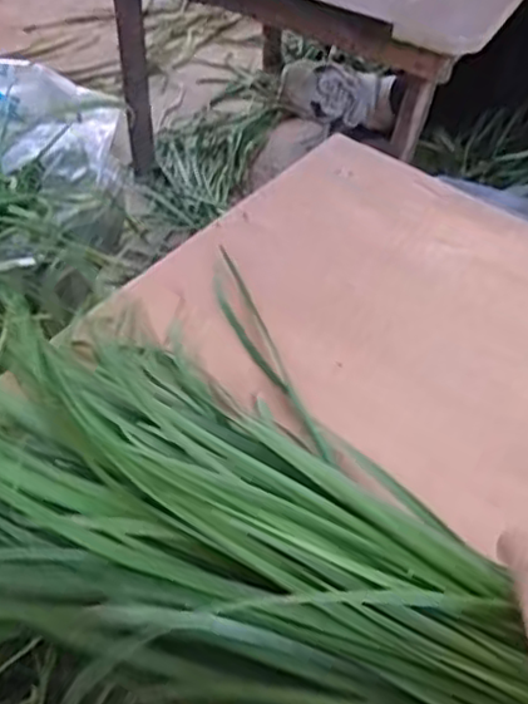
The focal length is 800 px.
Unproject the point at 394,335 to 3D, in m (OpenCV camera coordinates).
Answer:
(0.099, -0.012, 0.614)

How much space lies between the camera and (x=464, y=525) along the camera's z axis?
0.506m

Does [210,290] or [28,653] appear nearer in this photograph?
[210,290]

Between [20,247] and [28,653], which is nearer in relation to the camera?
[28,653]

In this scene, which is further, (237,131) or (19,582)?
(237,131)

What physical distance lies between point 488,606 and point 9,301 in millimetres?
625

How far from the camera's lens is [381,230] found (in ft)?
2.264

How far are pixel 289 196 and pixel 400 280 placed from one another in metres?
0.133

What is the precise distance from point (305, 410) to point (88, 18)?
1.567 meters

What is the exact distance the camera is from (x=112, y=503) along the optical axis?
15.19 inches

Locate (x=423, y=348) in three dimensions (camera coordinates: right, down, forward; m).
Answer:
(0.119, -0.003, 0.605)

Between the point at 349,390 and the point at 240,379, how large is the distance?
0.078m

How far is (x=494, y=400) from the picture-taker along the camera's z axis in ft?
1.877

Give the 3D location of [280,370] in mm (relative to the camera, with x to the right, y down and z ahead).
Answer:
(11, 14, 575)

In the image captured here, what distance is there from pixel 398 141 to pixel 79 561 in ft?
2.723

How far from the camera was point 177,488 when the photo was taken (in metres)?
0.392

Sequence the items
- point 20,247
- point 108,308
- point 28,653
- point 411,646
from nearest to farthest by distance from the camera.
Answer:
1. point 411,646
2. point 108,308
3. point 28,653
4. point 20,247

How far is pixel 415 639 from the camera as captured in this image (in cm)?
35.1

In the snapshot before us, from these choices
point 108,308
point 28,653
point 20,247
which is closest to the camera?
point 108,308

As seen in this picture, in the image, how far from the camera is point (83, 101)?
3.172 feet

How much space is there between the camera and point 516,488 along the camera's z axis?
1.724 ft

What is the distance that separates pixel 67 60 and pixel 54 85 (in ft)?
2.284

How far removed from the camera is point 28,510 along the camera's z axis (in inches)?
15.29
